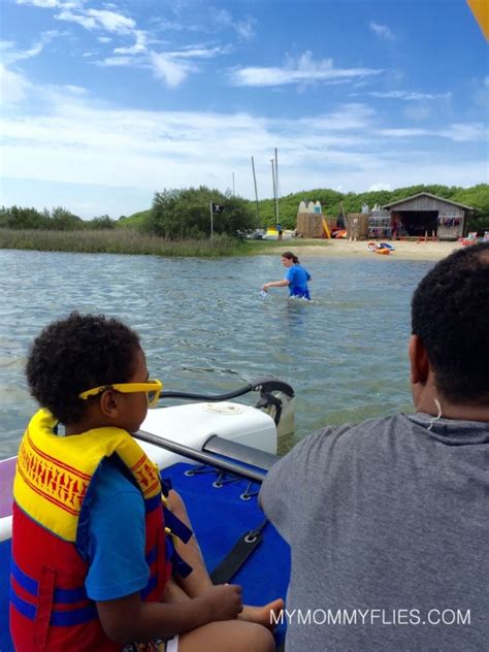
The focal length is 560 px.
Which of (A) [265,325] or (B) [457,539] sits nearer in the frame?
(B) [457,539]

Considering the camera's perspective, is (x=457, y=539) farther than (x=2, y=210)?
No

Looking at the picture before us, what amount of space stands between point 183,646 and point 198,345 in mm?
7568

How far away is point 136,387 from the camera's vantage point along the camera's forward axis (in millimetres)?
1319

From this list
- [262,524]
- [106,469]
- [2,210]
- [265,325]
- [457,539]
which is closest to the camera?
[457,539]

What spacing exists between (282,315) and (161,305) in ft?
10.7

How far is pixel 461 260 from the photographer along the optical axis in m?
0.98

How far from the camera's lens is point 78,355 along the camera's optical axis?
4.16ft

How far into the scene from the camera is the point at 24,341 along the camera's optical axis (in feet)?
28.8

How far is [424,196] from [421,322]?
136ft

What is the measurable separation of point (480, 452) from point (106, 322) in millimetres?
875

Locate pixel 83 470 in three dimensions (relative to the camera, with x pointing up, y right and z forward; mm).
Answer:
(-307, -342, 1183)

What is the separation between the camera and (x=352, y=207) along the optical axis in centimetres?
5372

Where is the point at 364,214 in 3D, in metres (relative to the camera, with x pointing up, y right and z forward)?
(8.14, 8.74, 40.62)

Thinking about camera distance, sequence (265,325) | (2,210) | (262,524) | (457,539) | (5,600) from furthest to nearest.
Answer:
1. (2,210)
2. (265,325)
3. (262,524)
4. (5,600)
5. (457,539)

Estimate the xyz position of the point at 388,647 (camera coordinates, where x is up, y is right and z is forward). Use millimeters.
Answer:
(-514, 230, 894)

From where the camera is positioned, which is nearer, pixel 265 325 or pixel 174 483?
pixel 174 483

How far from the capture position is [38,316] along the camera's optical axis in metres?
11.2

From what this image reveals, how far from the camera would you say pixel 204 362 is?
7715 millimetres

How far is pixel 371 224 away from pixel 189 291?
93.7ft

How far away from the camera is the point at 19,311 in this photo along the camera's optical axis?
11.7m

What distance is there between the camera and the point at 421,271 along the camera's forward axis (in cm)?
2278

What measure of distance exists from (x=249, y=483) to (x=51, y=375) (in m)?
1.43
